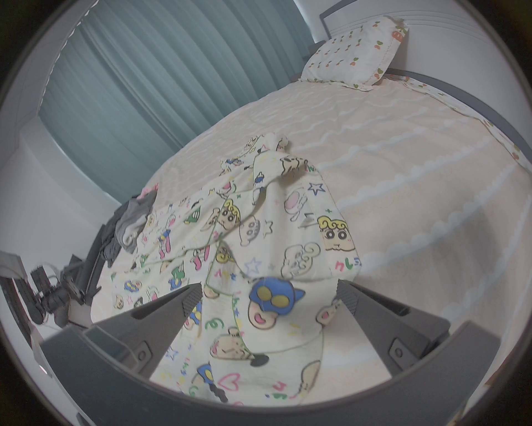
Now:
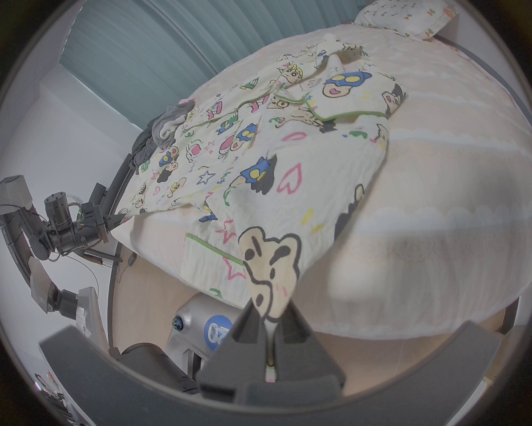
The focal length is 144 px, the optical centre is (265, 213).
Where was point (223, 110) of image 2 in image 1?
[172, 250]
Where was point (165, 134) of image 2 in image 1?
[127, 240]
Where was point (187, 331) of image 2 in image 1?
out of view
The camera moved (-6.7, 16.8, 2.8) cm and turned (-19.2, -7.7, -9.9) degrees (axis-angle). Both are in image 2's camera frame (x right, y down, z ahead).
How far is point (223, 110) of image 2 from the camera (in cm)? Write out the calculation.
In image 1: (172, 250)
Lens distortion: too large to triangulate
Depth ~ 26.6 cm
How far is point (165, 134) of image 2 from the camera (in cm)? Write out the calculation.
In image 1: (127, 240)
Lens distortion: too large to triangulate
Depth ~ 43.4 cm
